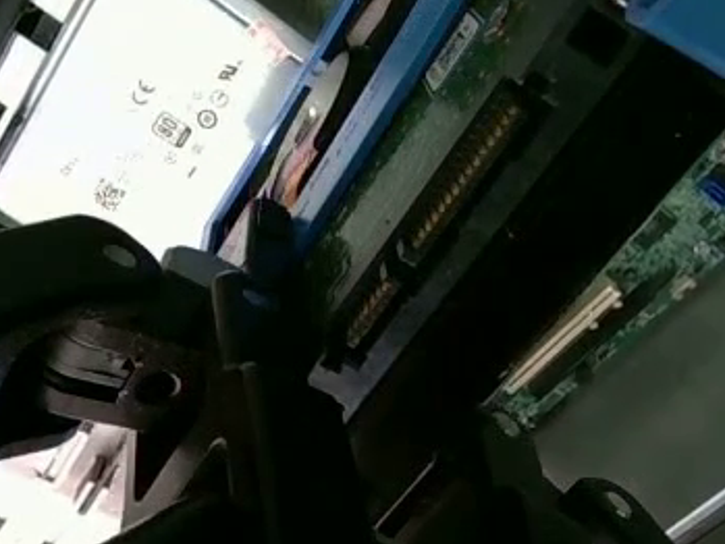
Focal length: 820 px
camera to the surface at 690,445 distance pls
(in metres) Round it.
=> 0.41 m
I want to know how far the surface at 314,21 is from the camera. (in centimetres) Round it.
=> 30 cm
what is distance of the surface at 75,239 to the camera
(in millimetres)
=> 104 mm
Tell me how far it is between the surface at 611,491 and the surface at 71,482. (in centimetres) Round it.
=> 49 cm
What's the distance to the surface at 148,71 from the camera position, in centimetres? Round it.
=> 27 cm
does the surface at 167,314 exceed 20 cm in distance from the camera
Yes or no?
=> no
